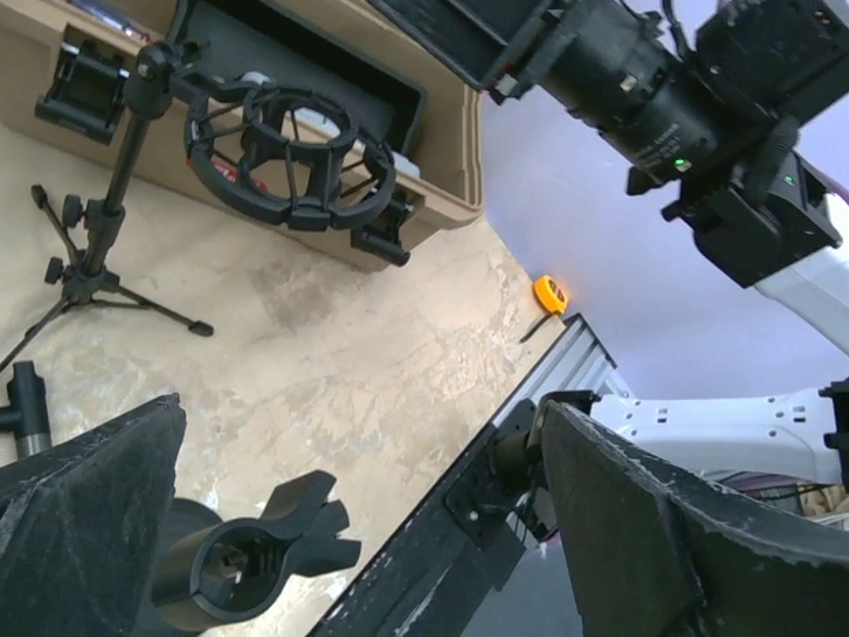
[request] For a two-finger grasp, how wide is the round shock mount at (327, 206) in cm?
[reply] Looks like 9.3 cm.
